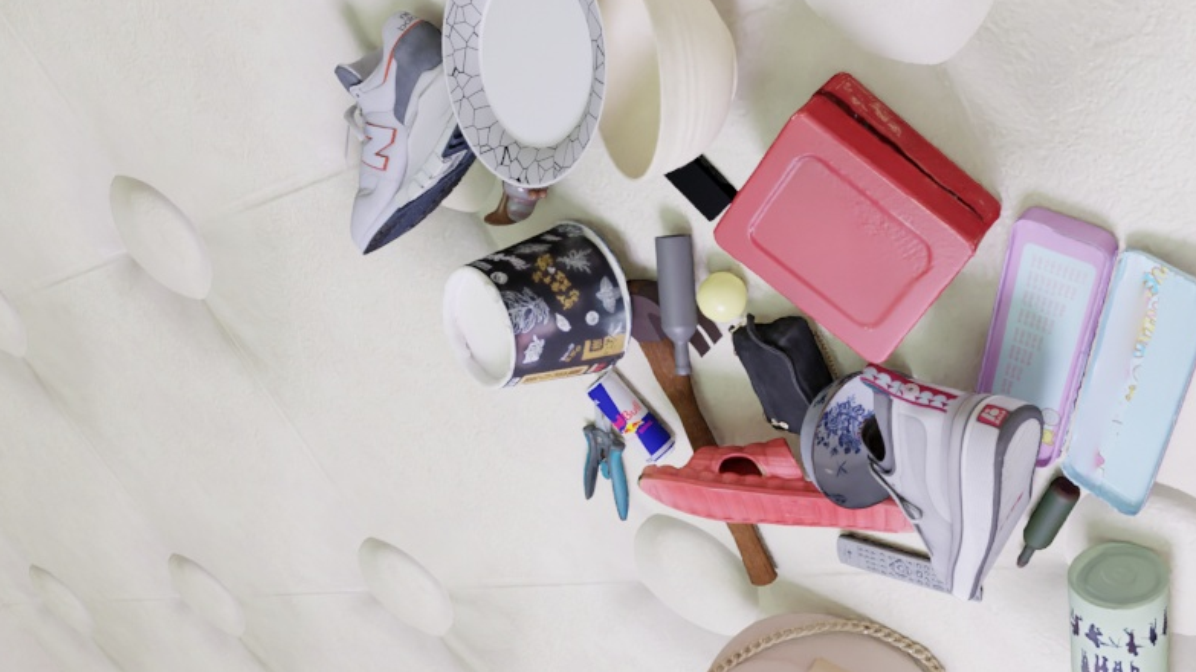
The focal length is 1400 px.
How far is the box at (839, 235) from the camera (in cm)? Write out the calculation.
Edges: (769, 146), (945, 290)
True size parallel to the image plane ≈ 15.7 cm
Size in pixels = √((945 - 769)² + (290 - 146)²) = 227 px
Distance from the camera = focal length × true size / size in pixels = 1400 × 15.7 / 227 = 96.8 cm
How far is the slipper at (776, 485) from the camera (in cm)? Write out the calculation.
Edges: (640, 489), (895, 503)
True size parallel to the image plane ≈ 21.5 cm
Size in pixels = √((895 - 640)² + (503 - 489)²) = 255 px
Distance from the camera = focal length × true size / size in pixels = 1400 × 21.5 / 255 = 118.0 cm
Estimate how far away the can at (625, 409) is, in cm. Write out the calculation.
Edges: (595, 378), (665, 456)
True size parallel to the image plane ≈ 9.6 cm
Size in pixels = √((665 - 595)² + (456 - 378)²) = 105 px
Distance from the camera = focal length × true size / size in pixels = 1400 × 9.6 / 105 = 128.0 cm
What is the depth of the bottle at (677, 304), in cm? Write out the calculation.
Edges: (672, 234), (683, 375)
True size parallel to the image plane ≈ 11.4 cm
Size in pixels = √((683 - 672)² + (375 - 234)²) = 141 px
Distance from the camera = focal length × true size / size in pixels = 1400 × 11.4 / 141 = 113.2 cm
